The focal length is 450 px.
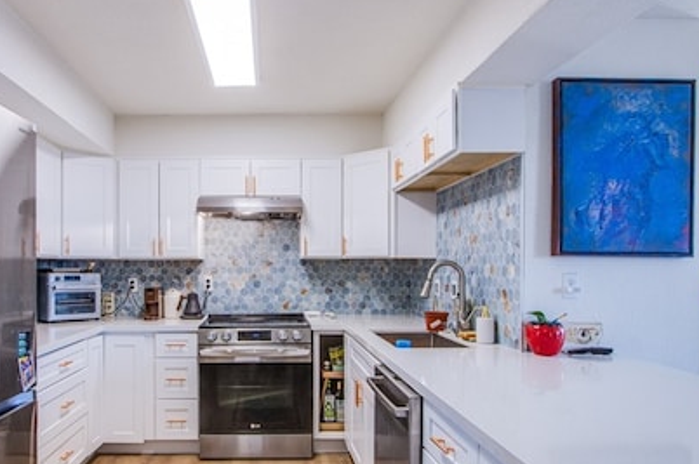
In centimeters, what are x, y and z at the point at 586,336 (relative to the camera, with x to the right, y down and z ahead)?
(102, 48, 221)

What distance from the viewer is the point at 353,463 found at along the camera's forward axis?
2.86 metres

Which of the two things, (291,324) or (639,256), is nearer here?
(639,256)

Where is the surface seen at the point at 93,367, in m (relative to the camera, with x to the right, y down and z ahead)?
(-1.67, 0.88, 2.63)

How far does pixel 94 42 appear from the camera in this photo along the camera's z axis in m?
2.26

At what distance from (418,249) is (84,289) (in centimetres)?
243

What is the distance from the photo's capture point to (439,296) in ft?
10.7

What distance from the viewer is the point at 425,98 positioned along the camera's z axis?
2729 mm

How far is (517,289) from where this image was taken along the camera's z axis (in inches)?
87.5

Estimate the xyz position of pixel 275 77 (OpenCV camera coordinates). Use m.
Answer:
(-0.49, -0.96, 2.87)

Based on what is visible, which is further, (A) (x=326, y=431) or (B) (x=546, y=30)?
(A) (x=326, y=431)

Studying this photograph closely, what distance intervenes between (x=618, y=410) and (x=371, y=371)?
4.04ft

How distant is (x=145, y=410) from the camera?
9.20 ft

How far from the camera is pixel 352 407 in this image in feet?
9.38

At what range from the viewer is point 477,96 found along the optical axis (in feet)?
7.12

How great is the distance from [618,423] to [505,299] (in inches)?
43.4

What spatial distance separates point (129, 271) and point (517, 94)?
2.91 metres

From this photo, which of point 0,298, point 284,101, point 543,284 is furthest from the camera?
point 284,101

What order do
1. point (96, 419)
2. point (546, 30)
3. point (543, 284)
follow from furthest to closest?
point (96, 419), point (543, 284), point (546, 30)

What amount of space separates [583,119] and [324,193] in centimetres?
171

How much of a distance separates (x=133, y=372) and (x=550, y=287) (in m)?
2.53

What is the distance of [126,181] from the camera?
319 centimetres
